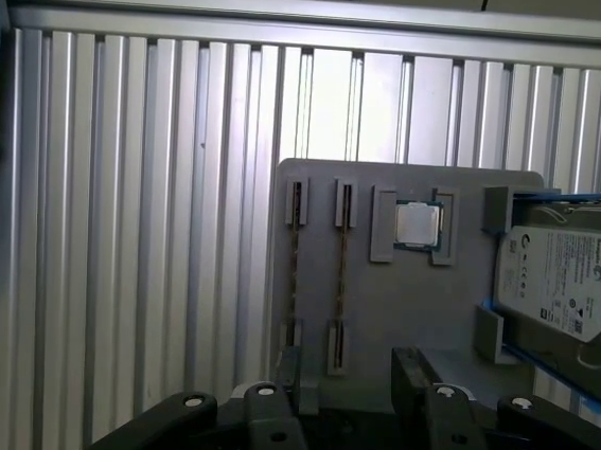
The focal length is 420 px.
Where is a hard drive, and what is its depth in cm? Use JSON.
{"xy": [576, 263], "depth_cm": 23.0}
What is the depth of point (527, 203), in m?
0.280
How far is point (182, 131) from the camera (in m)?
0.322
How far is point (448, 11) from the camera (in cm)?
32.0
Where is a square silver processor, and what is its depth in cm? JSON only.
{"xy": [418, 219], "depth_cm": 31.3}
